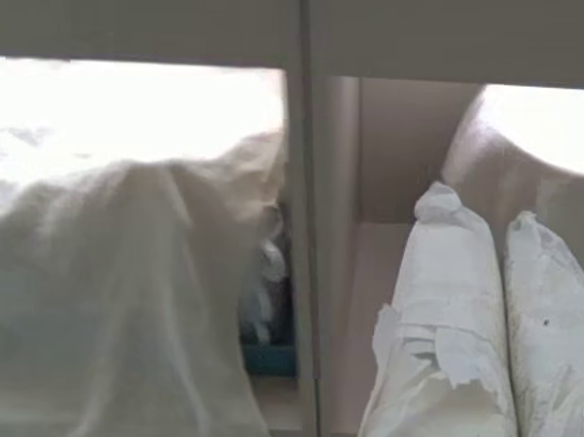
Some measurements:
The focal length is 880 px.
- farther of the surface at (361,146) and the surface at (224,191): the surface at (361,146)
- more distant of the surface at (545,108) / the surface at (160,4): the surface at (545,108)
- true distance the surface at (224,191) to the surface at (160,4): 278 millimeters
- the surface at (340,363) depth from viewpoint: 859 millimeters
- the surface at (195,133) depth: 894 millimeters
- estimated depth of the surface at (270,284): 896 millimeters
